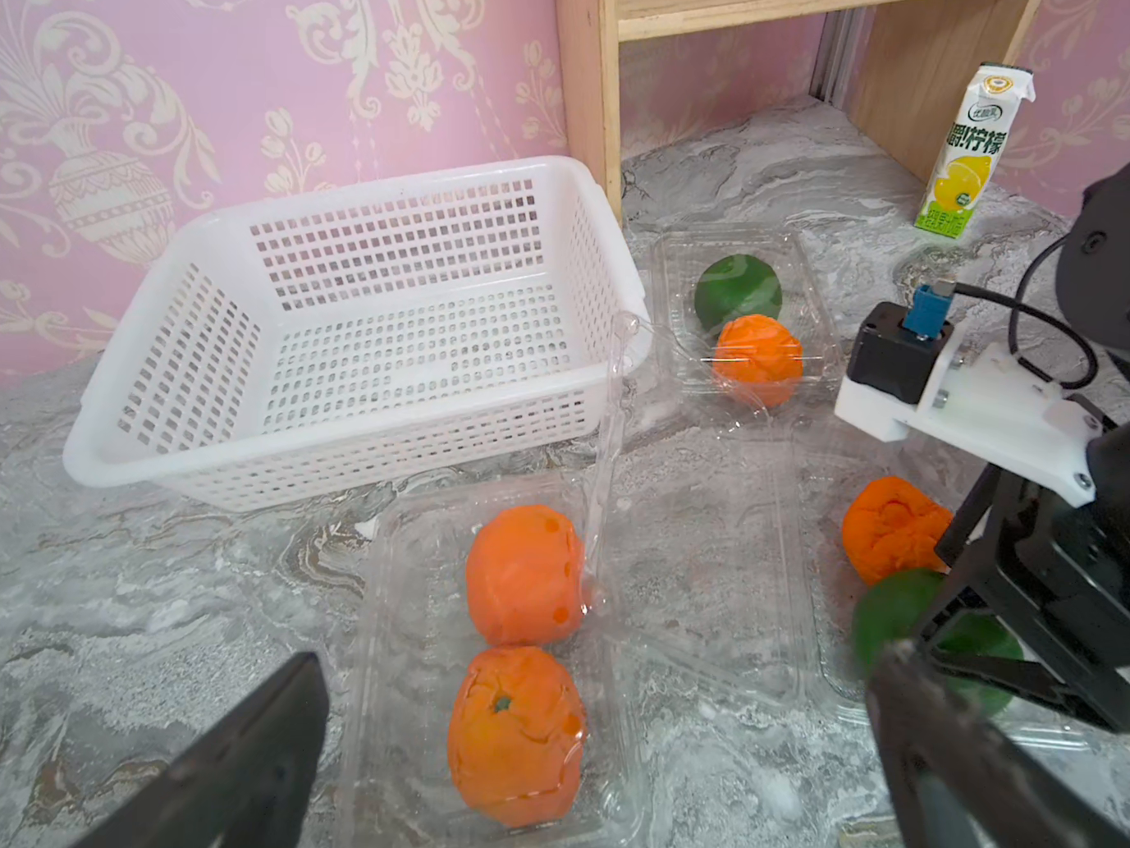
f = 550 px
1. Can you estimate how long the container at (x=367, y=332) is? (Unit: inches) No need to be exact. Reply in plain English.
Taking its longest dimension, the container at (x=367, y=332) measures about 14 inches.
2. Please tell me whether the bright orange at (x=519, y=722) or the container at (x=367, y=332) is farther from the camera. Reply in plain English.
When the bright orange at (x=519, y=722) and the container at (x=367, y=332) are compared by camera distance, the farther is the container.
